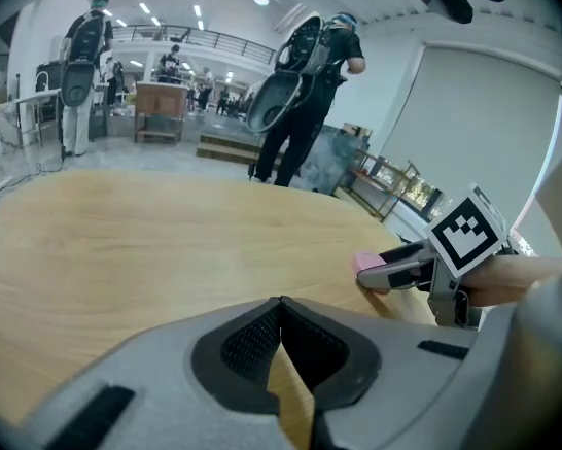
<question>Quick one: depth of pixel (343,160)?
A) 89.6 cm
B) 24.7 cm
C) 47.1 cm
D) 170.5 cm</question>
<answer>D) 170.5 cm</answer>
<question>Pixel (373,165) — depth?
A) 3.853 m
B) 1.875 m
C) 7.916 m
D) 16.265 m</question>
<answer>B) 1.875 m</answer>
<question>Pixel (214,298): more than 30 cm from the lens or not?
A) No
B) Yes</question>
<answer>A) No</answer>
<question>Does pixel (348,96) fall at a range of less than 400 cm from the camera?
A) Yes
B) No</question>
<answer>A) Yes</answer>
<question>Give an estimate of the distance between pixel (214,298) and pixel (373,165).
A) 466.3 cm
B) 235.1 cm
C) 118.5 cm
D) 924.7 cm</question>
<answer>B) 235.1 cm</answer>
